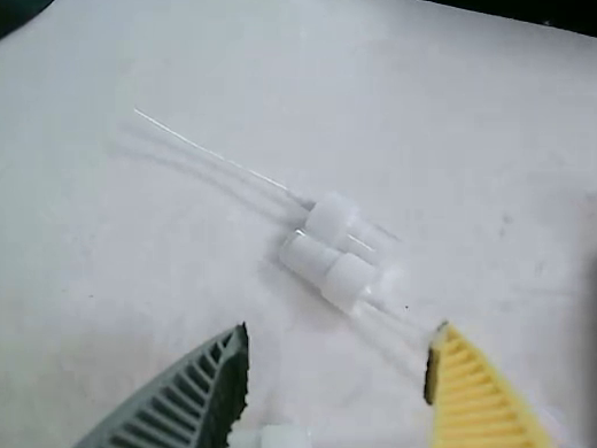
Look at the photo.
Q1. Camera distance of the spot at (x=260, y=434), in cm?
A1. 18.7 centimeters.

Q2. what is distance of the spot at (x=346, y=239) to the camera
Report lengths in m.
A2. 0.247 meters.

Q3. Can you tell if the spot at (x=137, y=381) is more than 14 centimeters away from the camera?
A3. Yes.

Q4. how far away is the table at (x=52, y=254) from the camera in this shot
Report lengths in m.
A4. 0.230 meters.

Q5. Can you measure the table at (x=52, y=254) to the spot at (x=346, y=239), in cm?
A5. 13.4 centimeters.

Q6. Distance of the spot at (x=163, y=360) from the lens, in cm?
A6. 20.3 centimeters.

